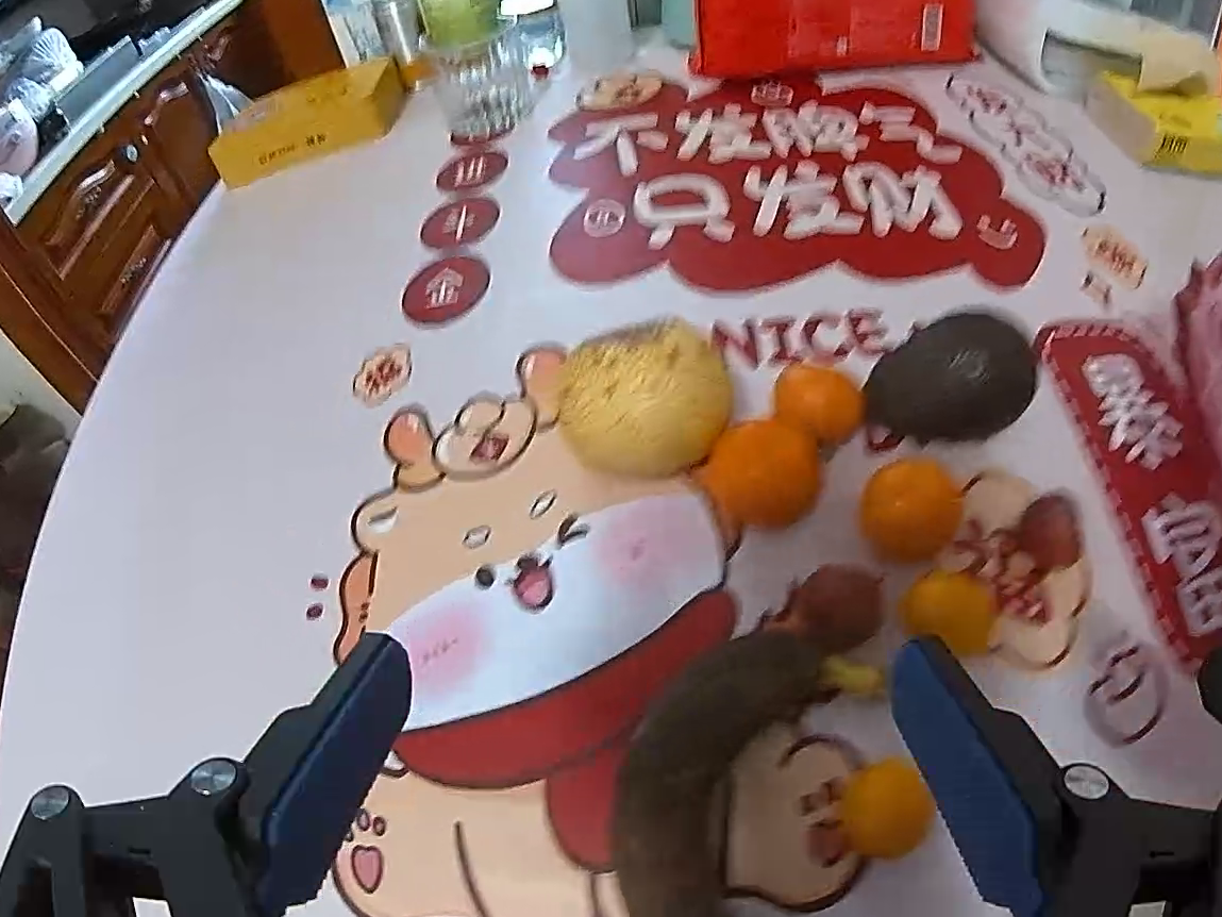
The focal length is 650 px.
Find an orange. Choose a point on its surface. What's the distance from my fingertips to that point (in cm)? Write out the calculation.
Where the fingertips would meet: at (641, 636), depth ≈ 13.1 cm
Orange: at (909, 505), depth ≈ 22.8 cm
Forward = object depth - fingertip depth = 22.8 - 13.1 = 9.7 cm
Right of the fingertips ≈ 9.9 cm
Down from the fingertips ≈ -2.0 cm
Distance = sqrt(forward^2 + right^2 + down^2) = sqrt(9.7^2 + 9.9^2 + (-2.0)^2) = 14.0 cm
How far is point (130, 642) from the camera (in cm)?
25.8
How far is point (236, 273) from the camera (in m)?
0.412
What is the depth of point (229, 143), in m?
0.465
